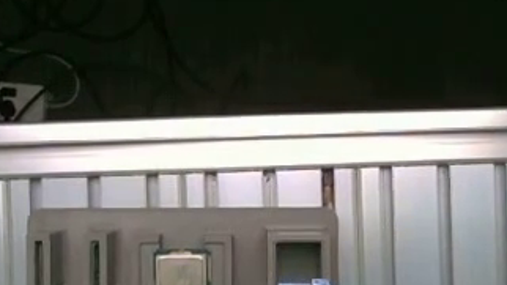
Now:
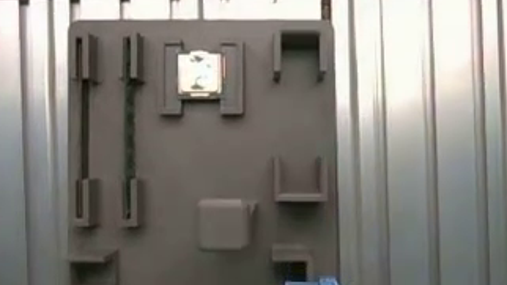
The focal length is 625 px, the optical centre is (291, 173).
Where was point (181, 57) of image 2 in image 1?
[160, 258]
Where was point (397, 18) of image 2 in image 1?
[410, 201]
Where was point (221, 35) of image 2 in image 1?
[206, 227]
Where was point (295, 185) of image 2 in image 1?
out of view
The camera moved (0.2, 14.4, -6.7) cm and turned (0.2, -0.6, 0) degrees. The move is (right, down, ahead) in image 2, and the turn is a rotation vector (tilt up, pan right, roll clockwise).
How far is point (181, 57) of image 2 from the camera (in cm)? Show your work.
In image 1: (160, 258)
Lens distortion: small
Corrected for the turn = (160, 258) rotated by (-0.2, 0.6, 0) degrees = (167, 260)
Parallax in y = 260 - 57 = 203 px
Pixels from centre = 260 - 173 = 87 px
Depth = (focal length * move down - pixels from centre * move ahead) / parallax = (625 * 14.4 - 87 * (-6.7)) / 203 = (9000 - (-582.9)) / 203 = 9582.9 / 203 = 47.2 cm
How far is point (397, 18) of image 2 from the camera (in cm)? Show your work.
In image 1: (410, 201)
Lens distortion: small
Corrected for the turn = (410, 201) rotated by (-0.2, 0.6, 0) degrees = (417, 203)
Parallax in y = 203 - 18 = 185 px
Pixels from centre = 203 - 173 = 30 px
Depth = (focal length * move down - pixels from centre * move ahead) / parallax = (625 * 14.4 - 30 * (-6.7)) / 185 = (9000 - (-201)) / 185 = 9201 / 185 = 49.7 cm
